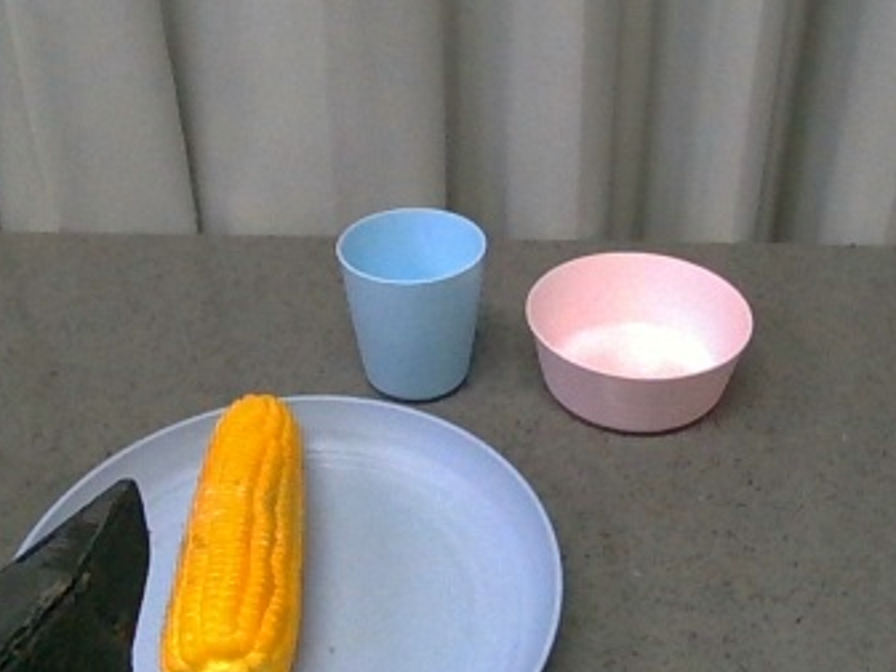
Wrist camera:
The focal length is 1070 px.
1. To lose sight of the corn as quickly as possible by panning, which way should the camera go, right or left?
Right
2. Does the corn lie within pixel columns width / 2 to width?
No
